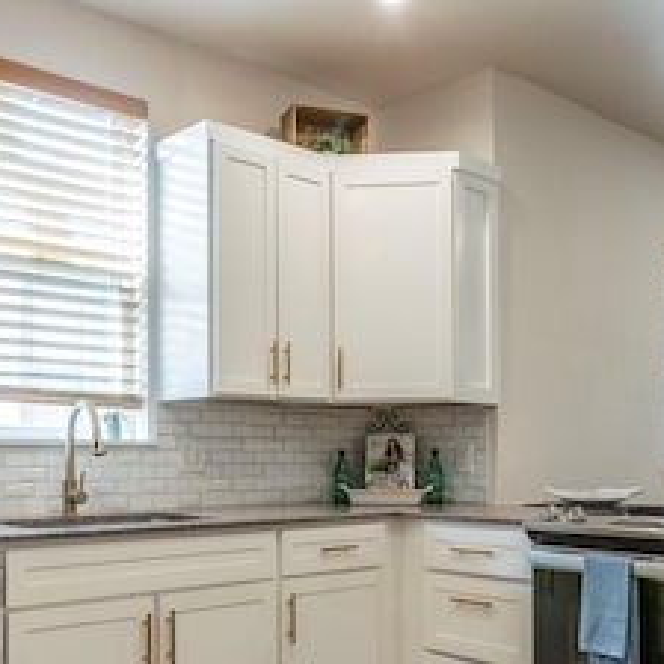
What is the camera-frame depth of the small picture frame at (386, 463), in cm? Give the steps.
Edge pixels: (389, 430), (389, 487)
Real size parallel to the image plane ≈ 24.5 cm
Size in pixels = 487 - 430 = 57 px
Focal length ≈ 900 px
Distance = focal length · real size / size in pixels = 900 · 24.5 / 57 = 386.8 cm
